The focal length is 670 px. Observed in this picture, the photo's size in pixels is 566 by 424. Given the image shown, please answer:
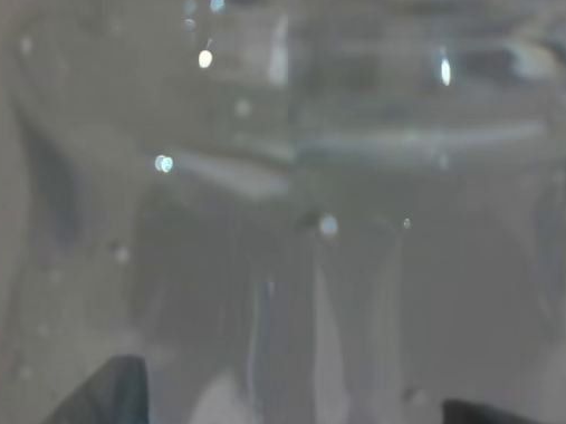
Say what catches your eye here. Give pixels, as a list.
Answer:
- bottle [299,182]

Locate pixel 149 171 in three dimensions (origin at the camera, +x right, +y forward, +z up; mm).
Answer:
(-52, 263, 16)

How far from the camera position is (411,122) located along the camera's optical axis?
0.267 m

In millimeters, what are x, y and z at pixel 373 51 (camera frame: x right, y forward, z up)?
(38, 284, 68)

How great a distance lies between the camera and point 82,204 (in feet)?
0.857

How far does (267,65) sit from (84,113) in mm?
78

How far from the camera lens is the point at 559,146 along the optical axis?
258 mm

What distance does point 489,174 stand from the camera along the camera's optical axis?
257mm

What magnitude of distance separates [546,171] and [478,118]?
0.032m

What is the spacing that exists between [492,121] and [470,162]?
0.021 meters

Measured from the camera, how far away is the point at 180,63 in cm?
28.8

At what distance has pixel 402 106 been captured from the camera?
0.271 metres

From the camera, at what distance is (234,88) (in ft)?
0.926

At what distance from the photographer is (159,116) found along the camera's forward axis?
276 millimetres

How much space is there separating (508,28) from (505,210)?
8.1 cm
